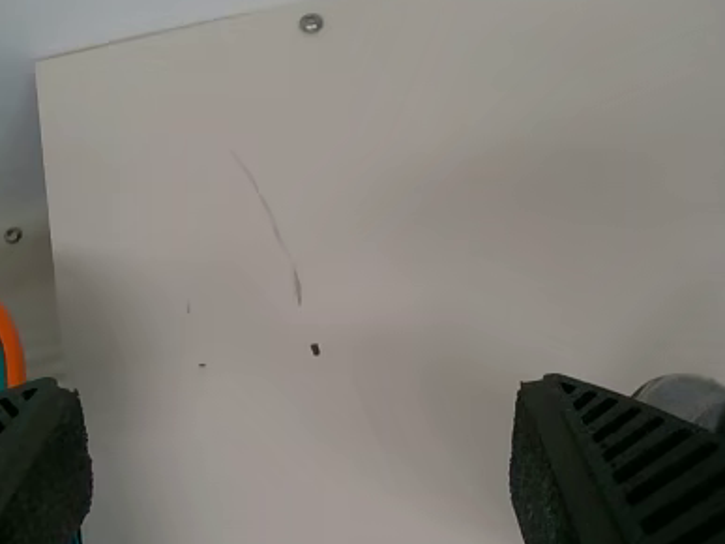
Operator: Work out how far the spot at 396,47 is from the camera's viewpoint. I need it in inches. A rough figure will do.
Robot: It's roughly 17 in from the lens.
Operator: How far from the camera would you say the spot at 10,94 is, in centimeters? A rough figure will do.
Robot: I'd estimate 46 cm.
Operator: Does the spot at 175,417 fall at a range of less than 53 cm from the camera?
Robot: Yes.
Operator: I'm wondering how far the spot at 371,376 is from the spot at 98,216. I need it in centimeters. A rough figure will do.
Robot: approx 18 cm
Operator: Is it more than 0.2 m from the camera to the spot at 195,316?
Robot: Yes.
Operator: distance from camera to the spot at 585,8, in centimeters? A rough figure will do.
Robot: It's 45 cm away.
